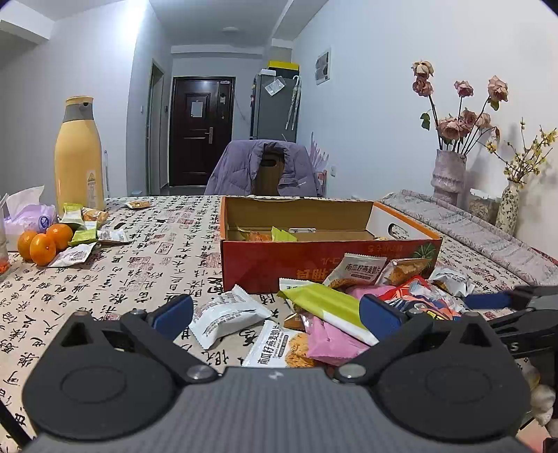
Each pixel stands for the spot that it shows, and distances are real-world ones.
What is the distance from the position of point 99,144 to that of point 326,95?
2176 millimetres

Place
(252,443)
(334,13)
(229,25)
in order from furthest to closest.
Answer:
(229,25)
(334,13)
(252,443)

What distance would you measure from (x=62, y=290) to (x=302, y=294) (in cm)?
31.1

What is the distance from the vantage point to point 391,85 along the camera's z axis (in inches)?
49.48

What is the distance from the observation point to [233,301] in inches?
10.50

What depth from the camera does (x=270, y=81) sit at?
2.86 metres

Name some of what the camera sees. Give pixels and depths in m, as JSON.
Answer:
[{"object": "green packet", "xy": [324, 306], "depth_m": 0.226}, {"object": "white packet", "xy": [226, 313], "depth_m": 0.244}, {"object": "red cardboard box", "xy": [327, 268], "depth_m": 0.317}, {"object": "yellow bottle", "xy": [80, 156], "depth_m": 0.475}, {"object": "pink packet", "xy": [331, 341], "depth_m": 0.187}, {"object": "purple jacket", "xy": [235, 169], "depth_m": 1.320}]

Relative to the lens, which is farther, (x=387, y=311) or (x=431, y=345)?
(x=387, y=311)

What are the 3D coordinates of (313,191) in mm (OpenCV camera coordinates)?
(203, -228, 1418)

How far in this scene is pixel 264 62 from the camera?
379.8cm

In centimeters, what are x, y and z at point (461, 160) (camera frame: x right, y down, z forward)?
(66.5, -26.0, 74.1)

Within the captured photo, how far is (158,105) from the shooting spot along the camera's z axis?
3.52m

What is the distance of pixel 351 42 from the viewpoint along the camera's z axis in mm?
1598

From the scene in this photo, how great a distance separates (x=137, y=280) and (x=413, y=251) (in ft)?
1.27

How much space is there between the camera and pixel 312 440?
3.7 centimetres

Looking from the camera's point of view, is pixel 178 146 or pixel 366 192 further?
pixel 178 146

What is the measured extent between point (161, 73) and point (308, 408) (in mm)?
4522

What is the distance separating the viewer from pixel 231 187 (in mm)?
1321
